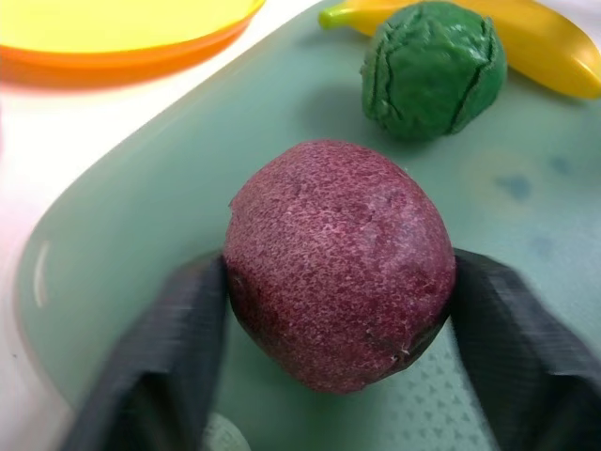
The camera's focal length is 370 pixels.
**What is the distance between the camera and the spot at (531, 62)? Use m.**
0.197

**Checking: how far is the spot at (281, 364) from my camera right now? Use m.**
0.089

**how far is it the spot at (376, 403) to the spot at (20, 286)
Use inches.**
4.8

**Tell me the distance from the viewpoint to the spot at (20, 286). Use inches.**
4.8

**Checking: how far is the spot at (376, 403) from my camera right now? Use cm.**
10.4

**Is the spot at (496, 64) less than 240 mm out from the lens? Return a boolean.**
true

